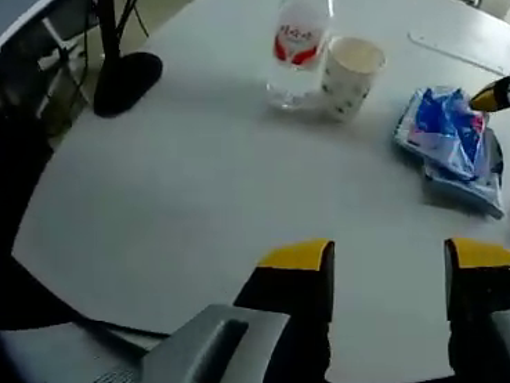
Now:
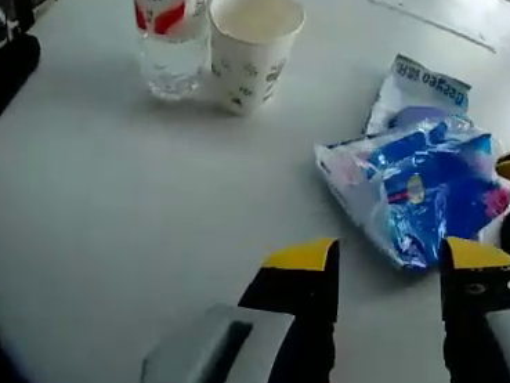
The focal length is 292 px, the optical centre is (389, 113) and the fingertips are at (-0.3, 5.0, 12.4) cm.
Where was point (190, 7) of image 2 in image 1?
[319, 49]
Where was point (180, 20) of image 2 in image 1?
[312, 56]
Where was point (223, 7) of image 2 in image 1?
[332, 50]
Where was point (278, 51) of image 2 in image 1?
[374, 79]
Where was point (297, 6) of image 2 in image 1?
[378, 49]
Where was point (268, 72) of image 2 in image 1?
[364, 92]
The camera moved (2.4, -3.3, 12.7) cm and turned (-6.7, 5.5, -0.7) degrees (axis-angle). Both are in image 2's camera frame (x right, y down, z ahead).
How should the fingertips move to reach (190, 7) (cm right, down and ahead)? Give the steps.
In image 1: (319, 49)
Lens distortion: too large to triangulate
Depth by eye ≈ 13.7 cm
Right of the camera ≈ -12.0 cm
Down from the camera ≈ -6.4 cm
Offset = (right, down, depth) - fingertips = (-12.0, -6.4, 13.7) - (-0.3, 5.0, 12.4) = (-11.7, -11.4, 1.3) cm
If I closed now, would that point be between the fingertips? no
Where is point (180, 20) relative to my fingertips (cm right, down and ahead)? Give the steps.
In image 1: (312, 56)
Lens distortion: too large to triangulate
Depth by eye ≈ 13.7 cm
Right of the camera ≈ -12.7 cm
Down from the camera ≈ -5.7 cm
Offset = (right, down, depth) - fingertips = (-12.7, -5.7, 13.7) - (-0.3, 5.0, 12.4) = (-12.4, -10.7, 1.3) cm
If I closed now, would that point be between the fingertips? no
